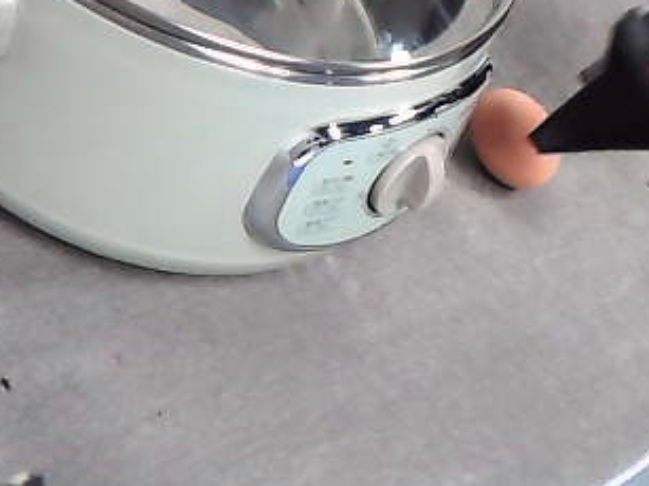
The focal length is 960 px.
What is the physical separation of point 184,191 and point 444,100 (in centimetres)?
10.1

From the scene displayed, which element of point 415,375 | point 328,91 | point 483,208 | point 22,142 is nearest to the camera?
point 328,91

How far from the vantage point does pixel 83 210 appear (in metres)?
0.358

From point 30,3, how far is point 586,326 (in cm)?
31.3

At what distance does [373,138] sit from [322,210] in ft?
0.120

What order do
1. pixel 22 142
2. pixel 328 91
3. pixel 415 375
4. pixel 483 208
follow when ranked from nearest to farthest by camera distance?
pixel 328 91 → pixel 22 142 → pixel 415 375 → pixel 483 208

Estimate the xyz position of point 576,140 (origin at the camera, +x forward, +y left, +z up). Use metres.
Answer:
(0.474, -0.125, 0.051)

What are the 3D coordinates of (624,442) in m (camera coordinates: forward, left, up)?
(0.451, -0.145, -0.096)

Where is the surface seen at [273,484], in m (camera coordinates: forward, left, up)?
(0.374, 0.020, -0.096)

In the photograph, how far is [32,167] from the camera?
0.350 meters

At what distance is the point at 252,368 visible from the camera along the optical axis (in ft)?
1.317

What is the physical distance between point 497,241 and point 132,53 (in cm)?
25.4

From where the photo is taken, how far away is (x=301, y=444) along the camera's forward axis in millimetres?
388

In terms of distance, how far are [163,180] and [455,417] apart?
17.3 centimetres

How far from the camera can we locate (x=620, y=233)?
54.1cm

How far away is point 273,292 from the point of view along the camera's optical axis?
42.8cm

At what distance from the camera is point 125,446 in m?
0.362

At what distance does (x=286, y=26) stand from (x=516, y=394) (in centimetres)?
20.4

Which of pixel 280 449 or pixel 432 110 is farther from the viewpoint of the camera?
pixel 280 449

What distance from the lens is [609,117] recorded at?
0.453 metres

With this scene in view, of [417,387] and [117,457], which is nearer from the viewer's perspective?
[117,457]

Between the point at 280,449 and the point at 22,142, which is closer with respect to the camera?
the point at 22,142

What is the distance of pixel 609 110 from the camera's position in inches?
17.78
